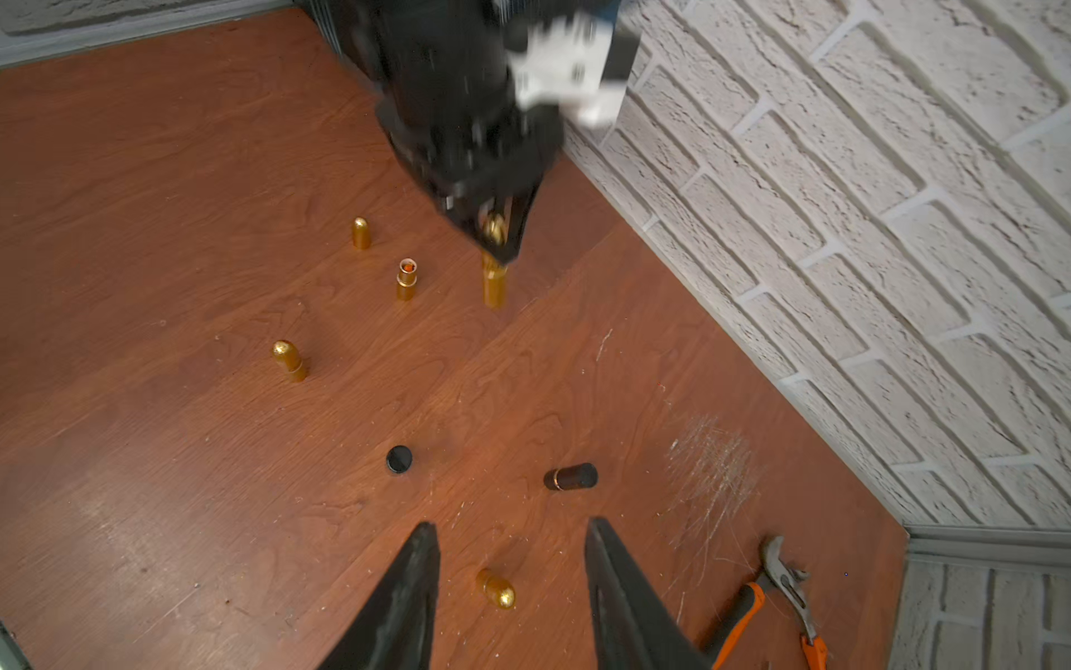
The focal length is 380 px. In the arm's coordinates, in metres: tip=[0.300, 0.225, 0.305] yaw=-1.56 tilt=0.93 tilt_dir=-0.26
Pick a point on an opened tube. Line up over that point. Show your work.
Opened tube: at (408, 278)
Going straight down, the gripper lands at: (415, 519)
Offset right in the picture ~ -0.037 m
Offset up in the picture ~ 0.210 m
Picture right, in the arm's axes = (cos(yaw), sin(yaw)) = (cos(-1.56), sin(-1.56)) = (0.011, -1.000)
Picture up, in the arm's axes = (-sin(yaw), cos(yaw)) = (1.000, 0.011)
Move = offset right * picture right + offset up * picture up = -0.037 * (0.011, -1.000) + 0.210 * (1.000, 0.011) = (0.210, 0.039) m
Goal = tip + move = (0.300, 0.225) + (0.210, 0.039) = (0.510, 0.264) m
Distance to move = sqrt(0.210**2 + 0.039**2) = 0.214 m
Already lined up (within 0.02 m)? 0.214 >= 0.02, so no
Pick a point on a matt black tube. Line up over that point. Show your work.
Matt black tube: at (570, 476)
Going straight down, the gripper lands at: (415, 519)
Offset right in the picture ~ 0.131 m
Offset up in the picture ~ 0.035 m
Picture right, in the arm's axes = (cos(yaw), sin(yaw)) = (cos(-1.56), sin(-1.56)) = (0.011, -1.000)
Picture up, in the arm's axes = (-sin(yaw), cos(yaw)) = (1.000, 0.011)
Move = offset right * picture right + offset up * picture up = 0.131 * (0.011, -1.000) + 0.035 * (1.000, 0.011) = (0.036, -0.131) m
Goal = tip + move = (0.300, 0.225) + (0.036, -0.131) = (0.336, 0.094) m
Distance to move = sqrt(0.036**2 + (-0.131)**2) = 0.136 m
Already lined up (within 0.02 m)? 0.136 >= 0.02, so no
